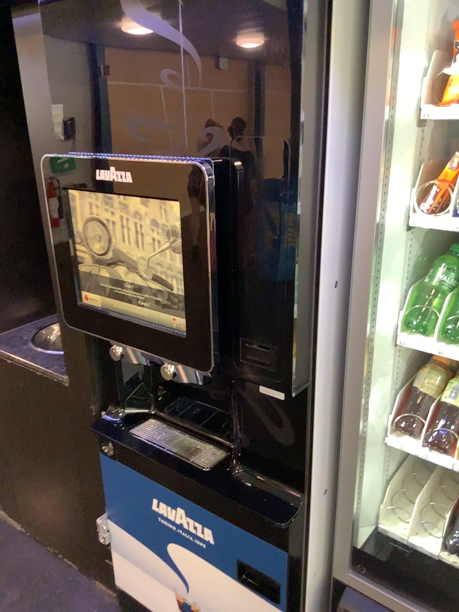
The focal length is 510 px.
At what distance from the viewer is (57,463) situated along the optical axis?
1743 mm

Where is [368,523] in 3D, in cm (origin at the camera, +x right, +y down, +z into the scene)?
(37, 59, 135)

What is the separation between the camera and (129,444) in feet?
4.66

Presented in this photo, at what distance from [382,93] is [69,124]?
2.26 ft

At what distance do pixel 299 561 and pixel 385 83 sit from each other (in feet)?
3.52

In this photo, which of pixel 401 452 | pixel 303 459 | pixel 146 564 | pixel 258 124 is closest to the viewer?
pixel 258 124

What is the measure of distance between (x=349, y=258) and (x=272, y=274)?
189 millimetres

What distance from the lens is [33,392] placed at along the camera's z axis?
5.56ft

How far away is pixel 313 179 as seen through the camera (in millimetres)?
899

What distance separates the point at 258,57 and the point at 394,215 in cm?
44

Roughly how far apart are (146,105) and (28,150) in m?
0.98

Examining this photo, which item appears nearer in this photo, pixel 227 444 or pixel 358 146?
pixel 358 146

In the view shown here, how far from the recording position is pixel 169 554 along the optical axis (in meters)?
1.40

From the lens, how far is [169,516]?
1.35 metres

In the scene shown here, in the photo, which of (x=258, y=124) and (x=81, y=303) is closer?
(x=258, y=124)

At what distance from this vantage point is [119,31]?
0.94 metres

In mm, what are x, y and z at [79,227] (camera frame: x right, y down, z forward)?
(-344, -166, 1173)

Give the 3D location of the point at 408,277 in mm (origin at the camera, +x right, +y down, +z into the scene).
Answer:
(421, -51, 1191)

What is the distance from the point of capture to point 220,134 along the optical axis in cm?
91

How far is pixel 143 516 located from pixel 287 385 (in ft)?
2.31

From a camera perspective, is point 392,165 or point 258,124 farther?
point 392,165

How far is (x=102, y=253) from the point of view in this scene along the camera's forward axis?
3.79ft

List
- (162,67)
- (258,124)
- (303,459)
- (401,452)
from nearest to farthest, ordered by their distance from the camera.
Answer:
(258,124) < (162,67) < (303,459) < (401,452)
